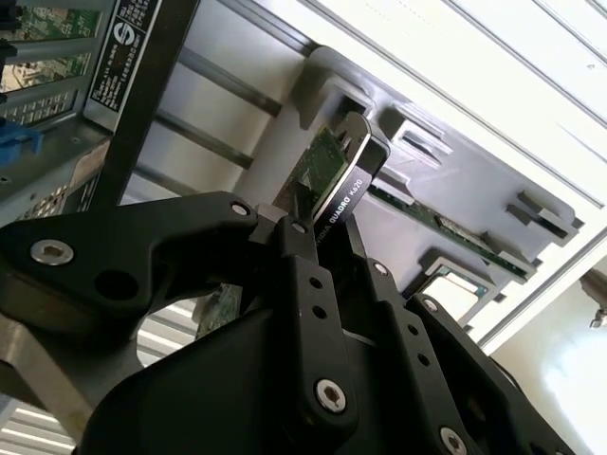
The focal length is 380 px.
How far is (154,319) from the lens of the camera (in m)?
0.309

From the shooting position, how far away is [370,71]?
219mm

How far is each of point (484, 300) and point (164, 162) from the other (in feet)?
0.854

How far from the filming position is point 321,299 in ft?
0.281

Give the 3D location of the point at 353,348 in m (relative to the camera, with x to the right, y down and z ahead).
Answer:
(0.012, 0.028, 0.086)

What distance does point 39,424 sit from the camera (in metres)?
0.370

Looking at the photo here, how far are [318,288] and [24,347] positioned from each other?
0.189 feet

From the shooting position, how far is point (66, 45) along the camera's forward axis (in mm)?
158

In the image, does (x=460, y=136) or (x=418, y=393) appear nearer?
(x=418, y=393)

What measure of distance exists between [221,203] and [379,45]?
0.516 feet

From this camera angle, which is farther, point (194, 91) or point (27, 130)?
point (194, 91)

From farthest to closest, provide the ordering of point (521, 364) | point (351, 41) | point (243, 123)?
point (521, 364), point (243, 123), point (351, 41)

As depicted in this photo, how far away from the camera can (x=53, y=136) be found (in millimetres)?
176

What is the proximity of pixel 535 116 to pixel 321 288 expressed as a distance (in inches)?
8.68

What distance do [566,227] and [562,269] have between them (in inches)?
2.92

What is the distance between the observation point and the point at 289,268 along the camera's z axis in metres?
0.094

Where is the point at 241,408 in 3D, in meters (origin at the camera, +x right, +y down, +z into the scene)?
(-0.010, 0.030, 0.061)

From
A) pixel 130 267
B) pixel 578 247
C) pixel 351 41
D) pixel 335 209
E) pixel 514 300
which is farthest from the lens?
pixel 514 300

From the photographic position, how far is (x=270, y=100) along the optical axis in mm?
226

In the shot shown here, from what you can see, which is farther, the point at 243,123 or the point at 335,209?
the point at 243,123

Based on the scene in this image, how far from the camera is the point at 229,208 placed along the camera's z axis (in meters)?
0.109

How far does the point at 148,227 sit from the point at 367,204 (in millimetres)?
189

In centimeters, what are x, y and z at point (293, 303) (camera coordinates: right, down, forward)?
(-0.2, 1.6, 8.0)
